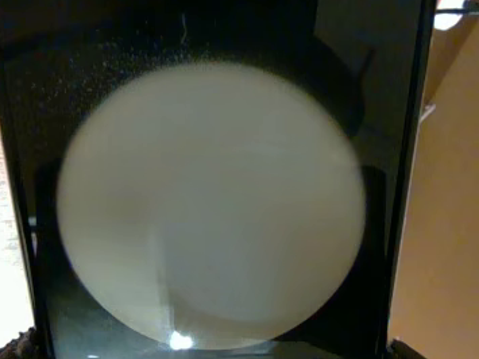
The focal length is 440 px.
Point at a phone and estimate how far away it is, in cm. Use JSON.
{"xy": [92, 24], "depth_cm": 7.7}
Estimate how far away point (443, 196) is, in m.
0.792
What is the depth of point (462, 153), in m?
0.770
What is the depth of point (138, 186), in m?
0.085
